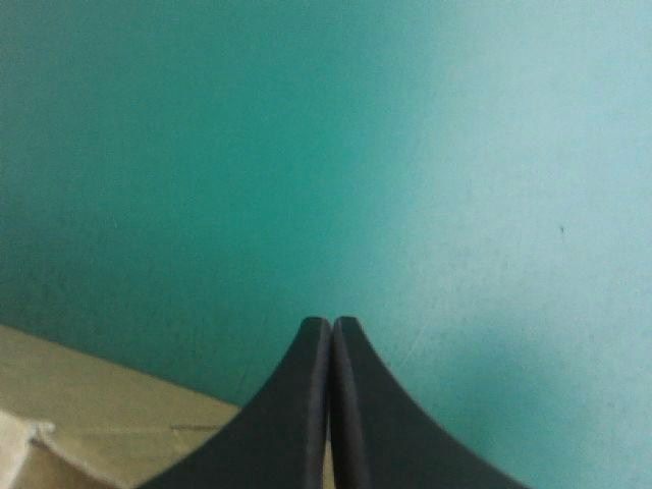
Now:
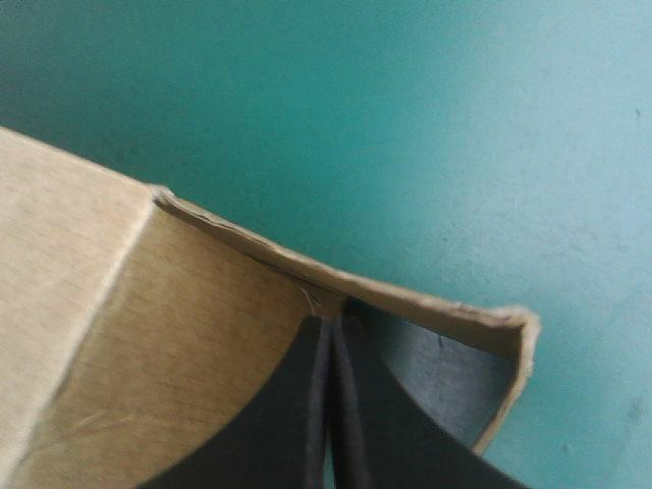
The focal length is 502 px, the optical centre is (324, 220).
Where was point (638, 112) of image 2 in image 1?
[561, 236]
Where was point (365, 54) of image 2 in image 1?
[295, 185]
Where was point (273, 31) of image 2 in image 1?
[203, 165]
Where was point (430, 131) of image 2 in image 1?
[365, 261]
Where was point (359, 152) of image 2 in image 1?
[297, 285]
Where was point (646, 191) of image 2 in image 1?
[580, 316]
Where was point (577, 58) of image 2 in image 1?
[496, 185]
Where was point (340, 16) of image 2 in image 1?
[268, 149]
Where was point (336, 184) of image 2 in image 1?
[277, 320]
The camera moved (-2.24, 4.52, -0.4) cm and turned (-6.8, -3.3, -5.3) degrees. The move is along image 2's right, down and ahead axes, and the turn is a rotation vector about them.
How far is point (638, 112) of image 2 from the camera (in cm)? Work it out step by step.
Same point in image 1: (561, 236)
Lens distortion: small
With the camera's turn undone = (561, 236) rotated by (6.8, 3.3, 5.3) degrees = (598, 200)
Shift in y = 200 − 112 = 88 px
Pixels from centre = 200 − 220 = -20 px
Depth = (focal length × move down − pixels from centre × move ahead) / shift = (502 × 4.52 − (-20) × (-0.4)) / 88 = (2269.04 − 8) / 88 = 2261.04 / 88 = 25.7 cm
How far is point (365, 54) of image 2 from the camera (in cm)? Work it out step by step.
Same point in image 1: (295, 185)
Lens distortion: small
With the camera's turn undone = (295, 185) rotated by (6.8, 3.3, 5.3) degrees = (330, 123)
Shift in y = 123 − 54 = 69 px
Pixels from centre = 123 − 220 = -97 px
Depth = (focal length × move down − pixels from centre × move ahead) / shift = (502 × 4.52 − (-97) × (-0.4)) / 69 = (2269.04 − 38.8) / 69 = 2230.24 / 69 = 32.3 cm
